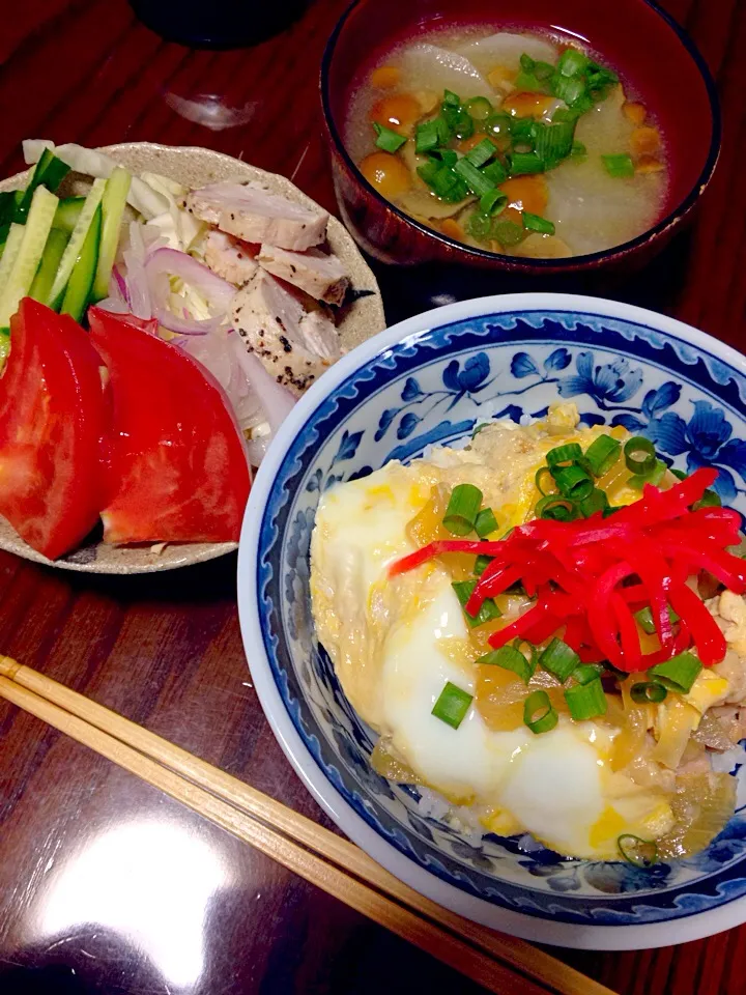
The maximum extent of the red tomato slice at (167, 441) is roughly 0.063 meters.
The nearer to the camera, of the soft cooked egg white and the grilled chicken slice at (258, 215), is the soft cooked egg white.
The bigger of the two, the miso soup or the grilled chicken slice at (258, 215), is the miso soup.
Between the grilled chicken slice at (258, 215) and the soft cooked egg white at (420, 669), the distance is 0.144 meters.
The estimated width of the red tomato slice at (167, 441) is 0.035 meters.
